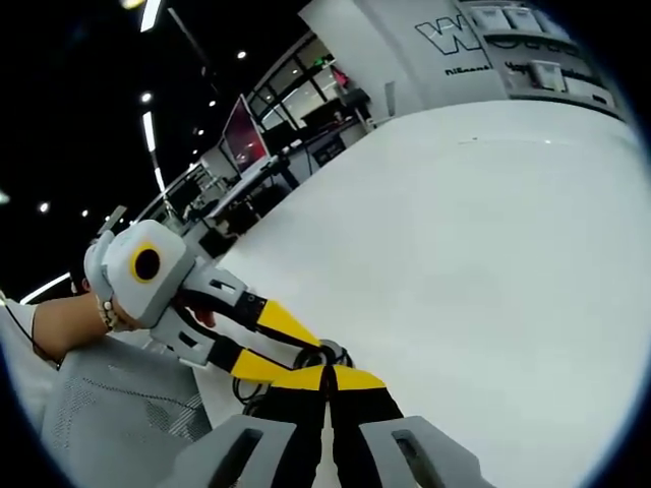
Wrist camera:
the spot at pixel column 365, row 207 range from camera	30.6 cm
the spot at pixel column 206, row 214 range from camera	67.7 cm
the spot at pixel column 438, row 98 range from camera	117.1 cm
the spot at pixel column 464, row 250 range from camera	16.0 cm
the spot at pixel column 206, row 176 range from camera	364.2 cm
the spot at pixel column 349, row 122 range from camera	179.7 cm
